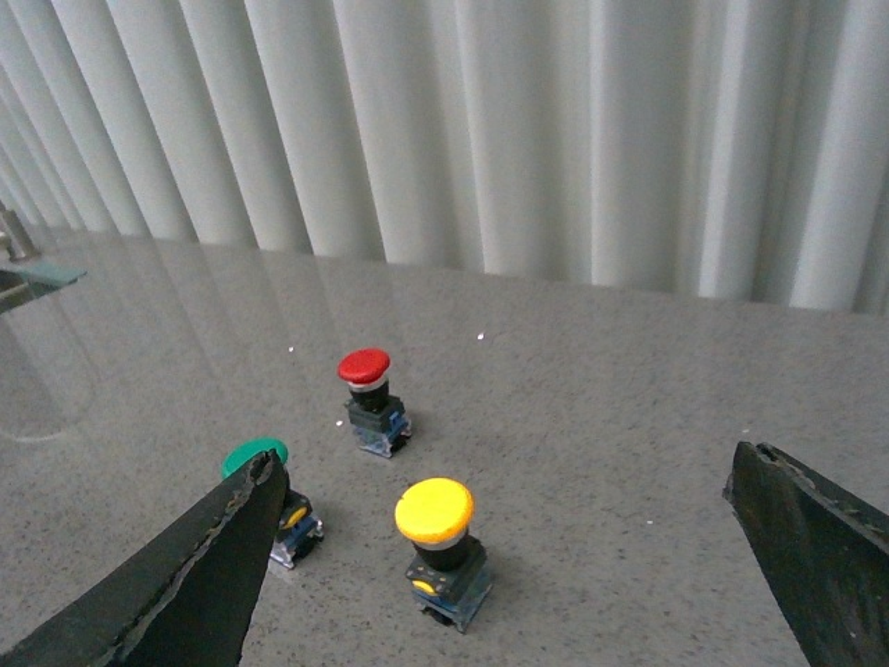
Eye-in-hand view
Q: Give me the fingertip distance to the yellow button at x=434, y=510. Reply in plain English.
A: approx 184 millimeters
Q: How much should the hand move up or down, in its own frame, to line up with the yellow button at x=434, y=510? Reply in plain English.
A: It's 140 millimeters down.
